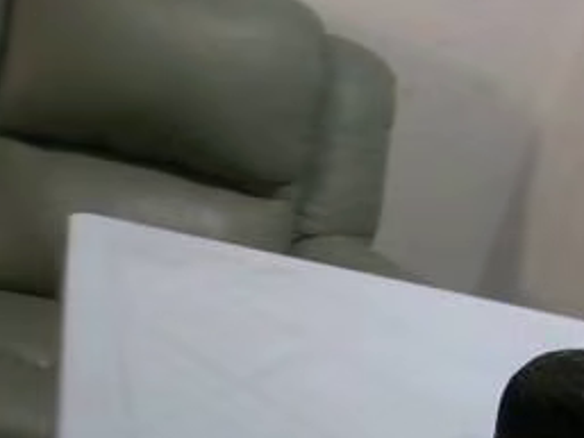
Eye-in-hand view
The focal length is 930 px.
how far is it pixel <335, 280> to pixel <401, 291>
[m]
0.06 meters
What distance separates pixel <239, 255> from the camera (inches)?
30 inches
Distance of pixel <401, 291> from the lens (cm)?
78 centimeters
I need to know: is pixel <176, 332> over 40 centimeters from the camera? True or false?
true
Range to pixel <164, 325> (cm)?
55 centimeters
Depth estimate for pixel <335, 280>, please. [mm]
756 millimeters
